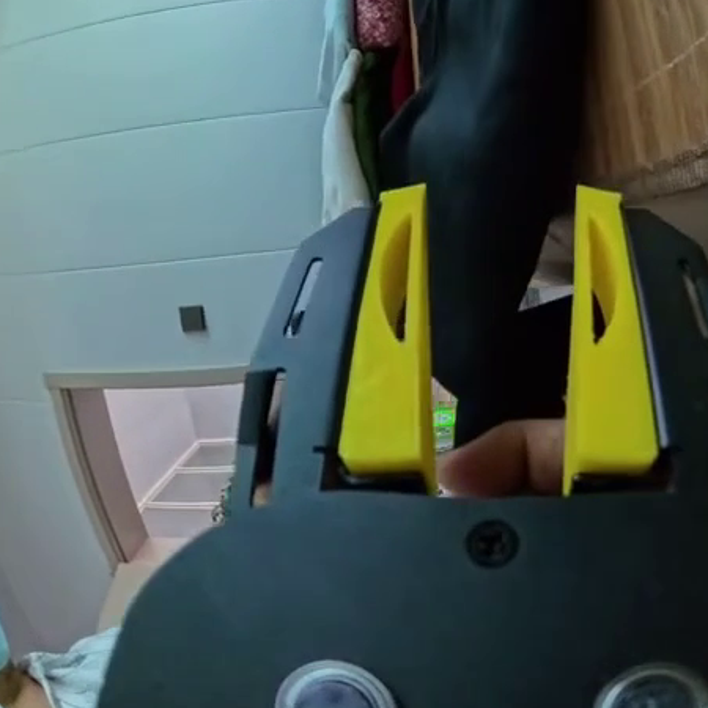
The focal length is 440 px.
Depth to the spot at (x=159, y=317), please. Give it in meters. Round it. Estimated at 1.8 m.
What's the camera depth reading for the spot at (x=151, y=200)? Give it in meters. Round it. Looks like 1.7 m.
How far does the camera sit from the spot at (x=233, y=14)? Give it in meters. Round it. Its depth is about 1.6 m.
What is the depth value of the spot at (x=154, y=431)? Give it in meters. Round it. It's 4.2 m away.
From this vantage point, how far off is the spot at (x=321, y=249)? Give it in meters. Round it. Somewhere near 0.1 m.
